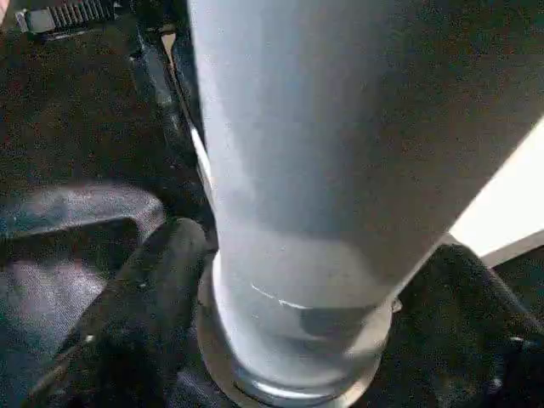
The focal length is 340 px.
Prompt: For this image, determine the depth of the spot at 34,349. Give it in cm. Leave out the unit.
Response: 15.7

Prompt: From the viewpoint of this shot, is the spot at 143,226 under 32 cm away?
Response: yes

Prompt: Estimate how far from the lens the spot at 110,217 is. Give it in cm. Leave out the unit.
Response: 20.0

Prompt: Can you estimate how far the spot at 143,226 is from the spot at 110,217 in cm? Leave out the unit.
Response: 2.1

